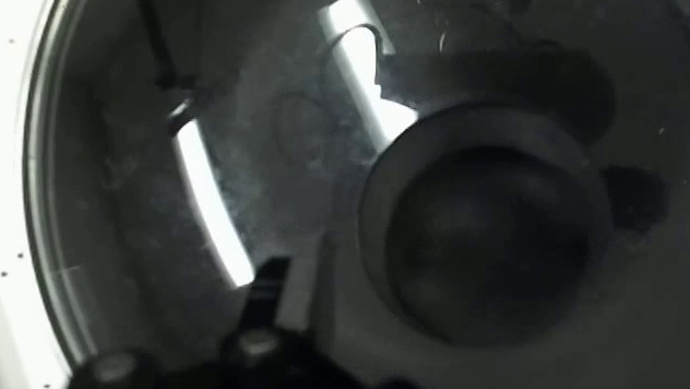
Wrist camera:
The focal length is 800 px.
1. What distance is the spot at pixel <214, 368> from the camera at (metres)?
0.117 m
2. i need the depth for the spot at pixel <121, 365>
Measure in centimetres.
10.9 cm
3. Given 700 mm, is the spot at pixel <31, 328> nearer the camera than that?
yes
